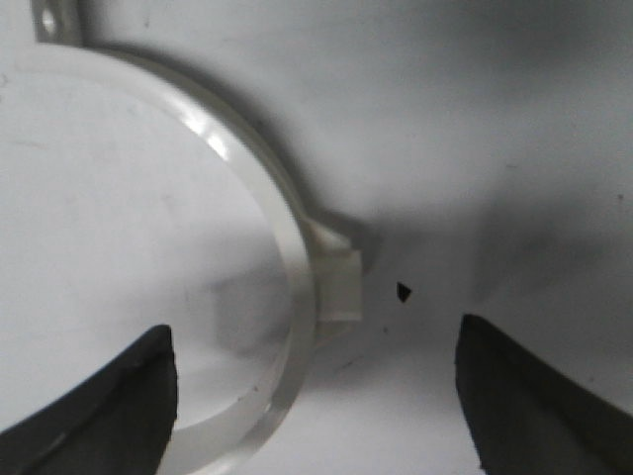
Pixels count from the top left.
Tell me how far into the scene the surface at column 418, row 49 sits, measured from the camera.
123 mm
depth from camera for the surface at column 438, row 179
132 mm
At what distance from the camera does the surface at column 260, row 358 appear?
149 mm
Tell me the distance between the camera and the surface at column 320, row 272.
127 mm
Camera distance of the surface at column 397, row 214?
135 mm
